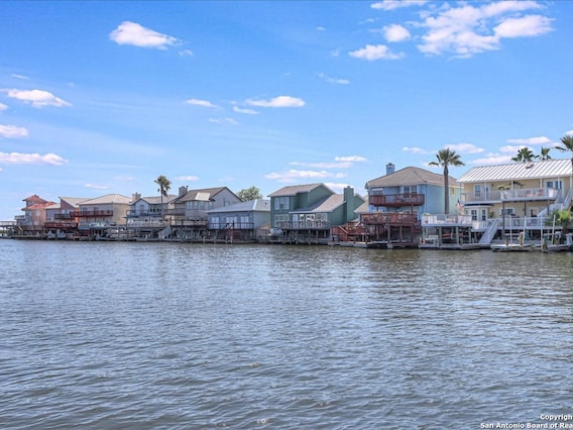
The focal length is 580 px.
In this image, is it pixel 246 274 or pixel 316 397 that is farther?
pixel 246 274

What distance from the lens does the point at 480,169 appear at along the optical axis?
2731 inches

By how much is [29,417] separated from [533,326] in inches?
543

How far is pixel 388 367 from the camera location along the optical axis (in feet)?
42.5

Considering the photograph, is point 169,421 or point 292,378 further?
point 292,378

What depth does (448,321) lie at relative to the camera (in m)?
18.4

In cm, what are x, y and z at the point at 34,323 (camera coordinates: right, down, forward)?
(-841, 362, 1927)

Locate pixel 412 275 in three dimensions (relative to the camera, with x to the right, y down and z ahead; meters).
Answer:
(7.33, 3.51, 34.16)

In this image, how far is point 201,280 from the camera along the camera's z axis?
1319 inches

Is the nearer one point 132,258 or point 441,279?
point 441,279

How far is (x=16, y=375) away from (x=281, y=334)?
7.05m

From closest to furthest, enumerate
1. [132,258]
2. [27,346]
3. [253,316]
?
[27,346] < [253,316] < [132,258]

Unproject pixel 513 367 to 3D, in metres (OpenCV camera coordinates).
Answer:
(4.98, 3.35, 12.85)

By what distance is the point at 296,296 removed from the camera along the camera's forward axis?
25.4m

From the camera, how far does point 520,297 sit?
23.7 m

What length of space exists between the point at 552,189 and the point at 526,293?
1538 inches

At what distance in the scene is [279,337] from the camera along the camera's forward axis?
16343 mm

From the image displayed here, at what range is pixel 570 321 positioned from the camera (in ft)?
59.0

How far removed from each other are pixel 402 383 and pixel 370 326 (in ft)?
19.3

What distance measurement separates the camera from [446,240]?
6576 cm

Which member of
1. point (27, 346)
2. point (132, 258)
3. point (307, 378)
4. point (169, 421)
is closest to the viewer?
point (169, 421)

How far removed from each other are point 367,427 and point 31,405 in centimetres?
641

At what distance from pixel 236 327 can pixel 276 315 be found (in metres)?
2.45
